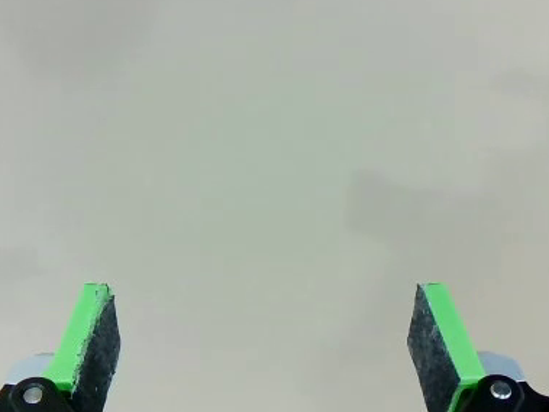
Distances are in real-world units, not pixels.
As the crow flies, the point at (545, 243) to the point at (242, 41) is 25.8 cm.
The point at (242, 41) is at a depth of 33.4 cm.
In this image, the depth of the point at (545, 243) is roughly 34.6 cm.
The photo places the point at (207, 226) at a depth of 34.4 cm.
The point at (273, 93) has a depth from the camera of 33.7 cm.
